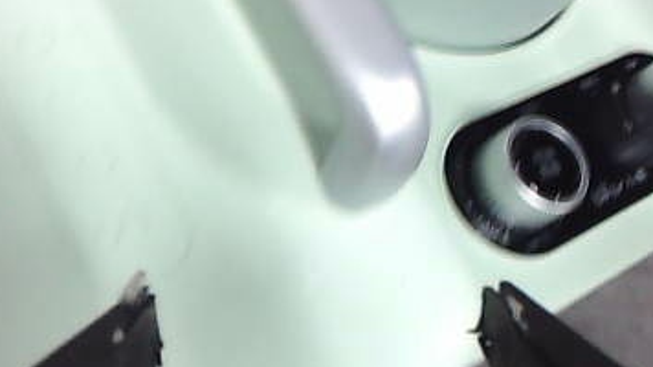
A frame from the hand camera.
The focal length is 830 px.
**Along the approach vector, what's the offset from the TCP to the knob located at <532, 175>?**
Something like 0.131 m.

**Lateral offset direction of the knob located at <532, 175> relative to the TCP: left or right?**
Hmm, right.

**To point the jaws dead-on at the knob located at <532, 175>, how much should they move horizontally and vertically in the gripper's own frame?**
It's 0.064 m right and 0.038 m down in the gripper's frame.

